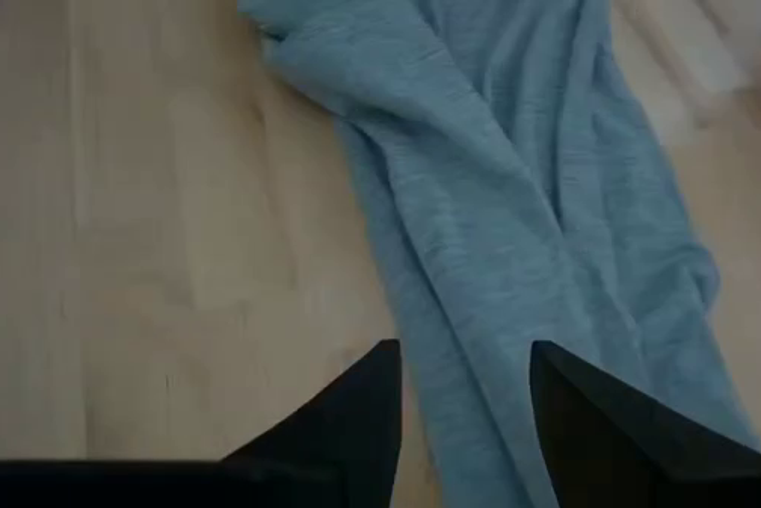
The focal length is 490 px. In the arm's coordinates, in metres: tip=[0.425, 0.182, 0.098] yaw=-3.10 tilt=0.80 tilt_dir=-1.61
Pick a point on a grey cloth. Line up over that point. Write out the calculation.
Grey cloth: at (533, 241)
Going straight down, the gripper lands at: (423, 424)
Offset right in the image ≈ 0.055 m
Offset up in the image ≈ 0.090 m
Image right, in the arm's axes = (cos(yaw), sin(yaw)) = (cos(-3.10), sin(-3.10)) = (-0.999, -0.042)
Image up, in the arm's axes = (-sin(yaw), cos(yaw)) = (0.042, -0.999)
Move = offset right × image right + offset up × image up = 0.055 × (-0.999, -0.042) + 0.090 × (0.042, -0.999) = (-0.051, -0.092) m
Target = tip + move = (0.425, 0.182) + (-0.051, -0.092) = (0.374, 0.090) m
Distance to move = √((-0.051)² + (-0.092)²) = 0.105 m
Lined up to begin with (within 0.02 m)? 0.105 ≥ 0.02, so no
